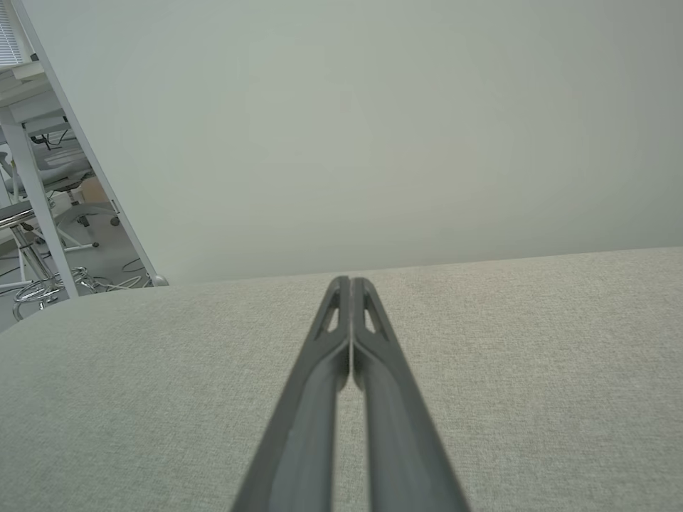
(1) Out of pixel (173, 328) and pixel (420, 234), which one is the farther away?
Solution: Pixel (420, 234) lies farther out.
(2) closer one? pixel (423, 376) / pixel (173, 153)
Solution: Pixel (423, 376) is nearer the lens.
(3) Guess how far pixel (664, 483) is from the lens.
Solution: The depth is 18.0 cm.
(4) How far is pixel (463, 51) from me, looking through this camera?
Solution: Somewhere near 48.9 cm.
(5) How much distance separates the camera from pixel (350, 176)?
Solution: I'd estimate 62.9 cm.
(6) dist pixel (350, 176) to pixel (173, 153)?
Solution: ~37.5 cm
